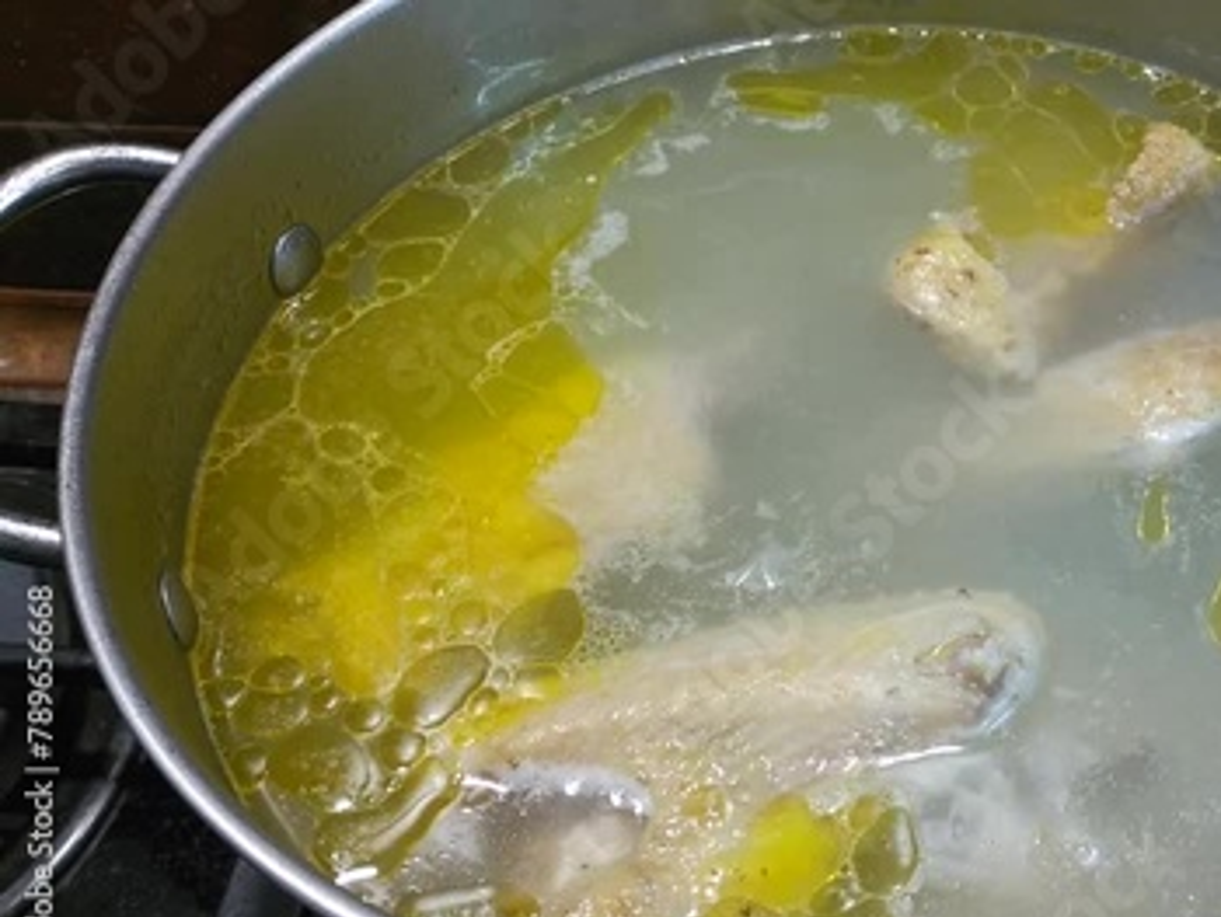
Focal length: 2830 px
Between the spot at (845, 67) and the spot at (1219, 838), the lens is nearest to the spot at (1219, 838).
Along the camera's viewing axis, the chicken piece located at (727, 754) is 47.7 cm out.
The z-distance from the camera to the spot at (322, 427) is 52.6 cm.
The distance from the camera to the spot at (235, 538) is 51.3 cm.
